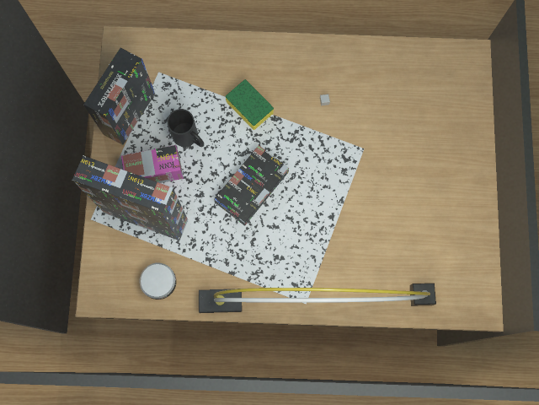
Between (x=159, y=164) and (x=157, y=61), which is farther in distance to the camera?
(x=157, y=61)

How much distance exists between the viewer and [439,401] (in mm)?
2290

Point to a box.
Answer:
(131, 197)

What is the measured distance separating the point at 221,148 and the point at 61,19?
3.770 feet

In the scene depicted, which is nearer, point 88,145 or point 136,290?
point 136,290

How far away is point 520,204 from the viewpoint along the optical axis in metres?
1.609

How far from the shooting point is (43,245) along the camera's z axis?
2.046 metres

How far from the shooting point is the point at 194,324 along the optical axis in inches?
92.04

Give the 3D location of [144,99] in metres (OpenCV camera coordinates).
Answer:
(-0.313, -0.256, 1.773)

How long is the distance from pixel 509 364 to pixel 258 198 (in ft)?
3.746

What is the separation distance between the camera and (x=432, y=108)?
1.829 m

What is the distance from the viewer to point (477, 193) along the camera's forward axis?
5.829 feet

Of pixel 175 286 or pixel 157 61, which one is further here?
pixel 157 61

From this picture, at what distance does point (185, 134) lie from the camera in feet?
5.602

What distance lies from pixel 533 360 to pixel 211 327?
1061 mm

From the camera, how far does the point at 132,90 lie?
1.667m

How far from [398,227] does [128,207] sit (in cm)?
66.7

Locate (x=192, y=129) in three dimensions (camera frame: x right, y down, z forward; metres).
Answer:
(-0.186, -0.176, 1.712)
